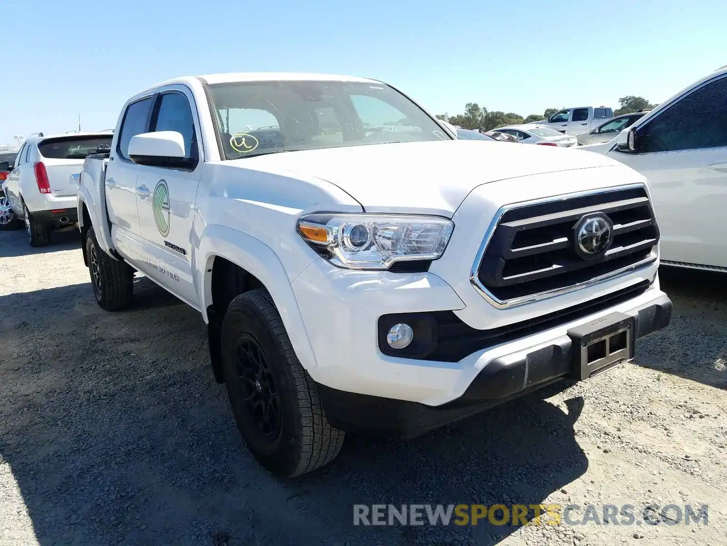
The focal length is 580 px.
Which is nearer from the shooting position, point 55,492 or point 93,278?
point 55,492

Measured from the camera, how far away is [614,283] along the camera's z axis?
249 cm

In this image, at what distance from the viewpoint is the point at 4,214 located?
38.3 ft

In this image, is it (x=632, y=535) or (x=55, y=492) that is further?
(x=55, y=492)

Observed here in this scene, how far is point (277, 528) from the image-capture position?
2383 millimetres

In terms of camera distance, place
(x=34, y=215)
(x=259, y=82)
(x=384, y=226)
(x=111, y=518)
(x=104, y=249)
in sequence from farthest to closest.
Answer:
1. (x=34, y=215)
2. (x=104, y=249)
3. (x=259, y=82)
4. (x=111, y=518)
5. (x=384, y=226)

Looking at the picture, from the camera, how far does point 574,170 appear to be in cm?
243

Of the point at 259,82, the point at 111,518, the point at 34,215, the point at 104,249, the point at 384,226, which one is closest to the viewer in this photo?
the point at 384,226

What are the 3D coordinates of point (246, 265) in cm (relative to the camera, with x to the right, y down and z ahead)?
(-50, -3, 250)

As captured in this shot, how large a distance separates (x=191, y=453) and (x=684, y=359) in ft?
9.99

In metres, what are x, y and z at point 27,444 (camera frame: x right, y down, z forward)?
(-1.82, 0.93, 3.15)

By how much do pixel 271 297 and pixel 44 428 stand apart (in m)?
1.86

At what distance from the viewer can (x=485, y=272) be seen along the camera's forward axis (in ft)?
6.78

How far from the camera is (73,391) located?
12.4ft

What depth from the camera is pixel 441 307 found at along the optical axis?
6.72ft

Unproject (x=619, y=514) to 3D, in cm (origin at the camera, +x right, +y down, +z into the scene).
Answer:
(103, 97, 235)

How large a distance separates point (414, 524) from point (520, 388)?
0.75 metres

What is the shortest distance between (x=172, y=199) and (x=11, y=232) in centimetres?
1018

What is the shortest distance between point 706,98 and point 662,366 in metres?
2.24

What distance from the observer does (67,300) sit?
19.9ft

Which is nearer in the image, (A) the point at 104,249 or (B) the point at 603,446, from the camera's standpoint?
(B) the point at 603,446

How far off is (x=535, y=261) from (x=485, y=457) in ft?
3.58

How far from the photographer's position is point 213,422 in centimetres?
327
